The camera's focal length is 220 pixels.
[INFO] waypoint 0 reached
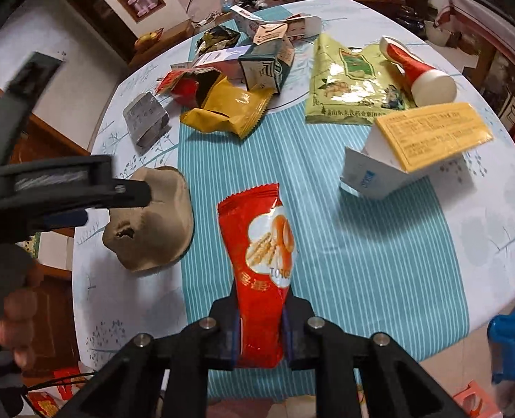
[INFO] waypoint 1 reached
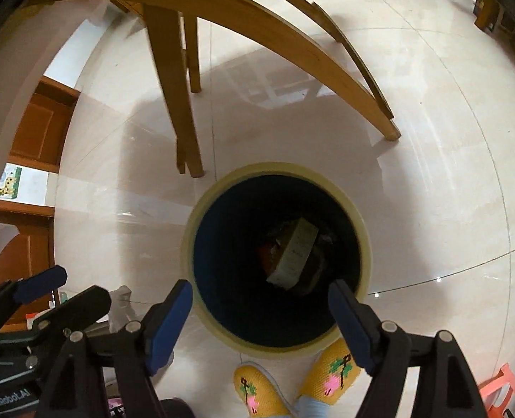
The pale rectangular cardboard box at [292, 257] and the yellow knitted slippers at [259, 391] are 35.9 centimeters apart.
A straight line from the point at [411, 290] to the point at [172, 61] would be 58.2 centimeters long.
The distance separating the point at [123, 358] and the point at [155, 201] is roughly 67.4 centimeters.
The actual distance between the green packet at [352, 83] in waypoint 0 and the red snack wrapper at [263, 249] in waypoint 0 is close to 20.5 centimeters.
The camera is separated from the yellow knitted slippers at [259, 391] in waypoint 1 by 39.0 centimeters.
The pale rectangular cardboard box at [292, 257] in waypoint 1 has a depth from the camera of 39.2 centimeters.
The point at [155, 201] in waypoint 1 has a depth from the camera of 65.6 centimeters.
